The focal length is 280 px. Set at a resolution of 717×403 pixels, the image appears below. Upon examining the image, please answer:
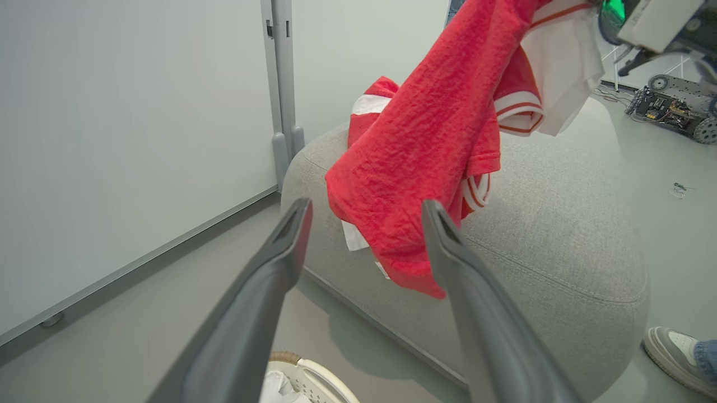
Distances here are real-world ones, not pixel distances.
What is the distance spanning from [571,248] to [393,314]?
0.851 ft

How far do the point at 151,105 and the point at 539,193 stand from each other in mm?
656

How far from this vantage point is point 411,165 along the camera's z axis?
0.861ft

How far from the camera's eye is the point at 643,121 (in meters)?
2.03

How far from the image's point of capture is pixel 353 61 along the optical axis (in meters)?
0.89

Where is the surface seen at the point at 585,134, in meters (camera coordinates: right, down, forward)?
(0.498, -0.124, 0.589)

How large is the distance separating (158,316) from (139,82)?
0.46 m

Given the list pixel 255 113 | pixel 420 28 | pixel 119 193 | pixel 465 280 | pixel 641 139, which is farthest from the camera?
pixel 641 139

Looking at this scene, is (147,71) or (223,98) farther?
(223,98)

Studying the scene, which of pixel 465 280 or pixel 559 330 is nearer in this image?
pixel 465 280

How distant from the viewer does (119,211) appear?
50.1 cm

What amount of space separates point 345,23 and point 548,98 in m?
0.72

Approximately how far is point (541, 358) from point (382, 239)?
0.774 feet

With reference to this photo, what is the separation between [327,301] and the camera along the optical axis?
23.86 inches

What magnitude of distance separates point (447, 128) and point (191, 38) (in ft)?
1.69

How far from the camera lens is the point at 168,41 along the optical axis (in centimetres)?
46.4

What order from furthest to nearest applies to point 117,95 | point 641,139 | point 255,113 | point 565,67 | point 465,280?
point 641,139 → point 255,113 → point 117,95 → point 565,67 → point 465,280

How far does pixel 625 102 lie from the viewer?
7.730 ft

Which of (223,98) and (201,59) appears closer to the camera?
(201,59)

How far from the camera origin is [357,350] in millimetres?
528

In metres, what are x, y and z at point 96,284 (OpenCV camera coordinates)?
(-0.522, 0.186, 0.511)

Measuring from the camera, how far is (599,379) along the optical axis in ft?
0.96

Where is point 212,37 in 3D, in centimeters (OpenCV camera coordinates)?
(-28.8, -30.0, 52.3)
